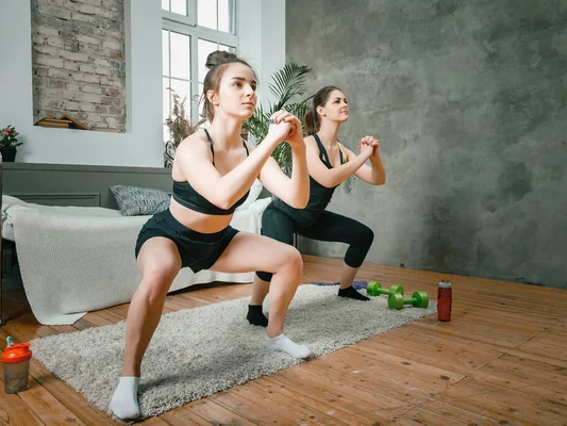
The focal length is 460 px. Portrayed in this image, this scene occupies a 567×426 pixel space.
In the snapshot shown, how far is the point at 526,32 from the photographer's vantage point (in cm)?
344

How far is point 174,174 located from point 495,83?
300cm

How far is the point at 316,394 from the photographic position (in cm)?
152

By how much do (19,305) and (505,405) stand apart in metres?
2.71

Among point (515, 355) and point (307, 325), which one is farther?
point (307, 325)

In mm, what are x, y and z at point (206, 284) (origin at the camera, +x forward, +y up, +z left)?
(3420, -536, 571)

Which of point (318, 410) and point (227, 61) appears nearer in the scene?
point (318, 410)

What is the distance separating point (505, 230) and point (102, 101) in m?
3.72

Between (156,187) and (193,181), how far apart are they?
3039mm

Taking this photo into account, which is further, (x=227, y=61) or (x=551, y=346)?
(x=551, y=346)

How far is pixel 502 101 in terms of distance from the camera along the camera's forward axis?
3.58 m

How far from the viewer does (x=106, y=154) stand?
416 centimetres

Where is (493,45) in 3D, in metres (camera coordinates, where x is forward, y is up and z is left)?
(3.62, 1.34, -1.68)

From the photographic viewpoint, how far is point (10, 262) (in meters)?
2.42

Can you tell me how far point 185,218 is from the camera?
1.60 meters

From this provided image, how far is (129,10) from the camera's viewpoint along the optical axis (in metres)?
4.33

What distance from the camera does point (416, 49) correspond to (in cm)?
411

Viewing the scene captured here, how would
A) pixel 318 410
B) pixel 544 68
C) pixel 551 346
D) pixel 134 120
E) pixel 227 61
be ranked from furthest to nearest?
pixel 134 120 → pixel 544 68 → pixel 551 346 → pixel 227 61 → pixel 318 410

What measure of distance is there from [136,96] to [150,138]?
0.41 metres

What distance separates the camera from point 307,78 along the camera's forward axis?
5.08 meters

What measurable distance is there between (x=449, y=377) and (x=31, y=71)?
12.4 ft

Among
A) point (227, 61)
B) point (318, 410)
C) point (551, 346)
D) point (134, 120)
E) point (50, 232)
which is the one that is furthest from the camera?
point (134, 120)

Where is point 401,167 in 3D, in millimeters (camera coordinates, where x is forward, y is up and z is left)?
(4248, 423, -1105)
